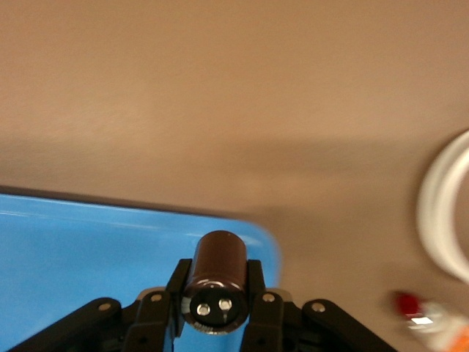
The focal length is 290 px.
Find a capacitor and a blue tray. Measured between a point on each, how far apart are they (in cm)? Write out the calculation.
Capacitor: at (214, 306), depth ≈ 12.1 cm
Blue tray: at (70, 253), depth ≈ 25.0 cm
Offset in the image plane ≈ 13.8 cm
Depth offset = 25.0 - 12.1 = 12.9 cm
Straight-line distance = √(offset in the image plane² + depth offset²) = √(13.8² + 12.9²) = 18.9 cm
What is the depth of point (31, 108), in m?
0.233
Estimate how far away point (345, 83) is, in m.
0.251
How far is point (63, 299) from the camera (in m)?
0.255
